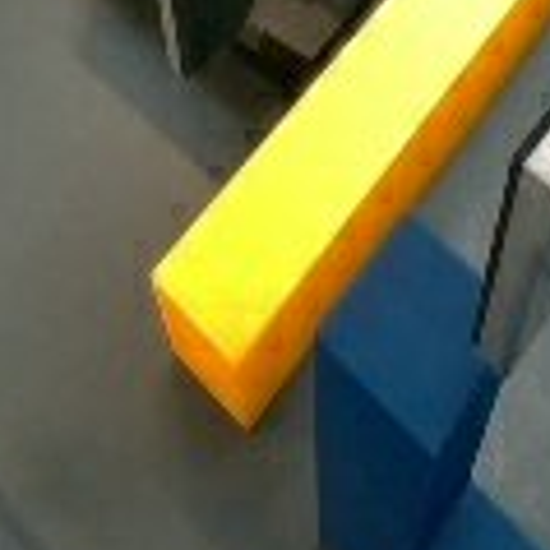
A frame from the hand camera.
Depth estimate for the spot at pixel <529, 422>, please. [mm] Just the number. 236
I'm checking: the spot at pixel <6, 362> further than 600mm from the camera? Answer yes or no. No
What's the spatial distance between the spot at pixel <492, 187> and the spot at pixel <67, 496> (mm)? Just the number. 176
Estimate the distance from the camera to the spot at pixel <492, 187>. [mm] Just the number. 276
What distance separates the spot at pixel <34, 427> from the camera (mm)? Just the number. 248
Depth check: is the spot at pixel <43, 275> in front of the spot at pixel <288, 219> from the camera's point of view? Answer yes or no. No
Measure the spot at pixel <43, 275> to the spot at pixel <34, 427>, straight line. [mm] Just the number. 47
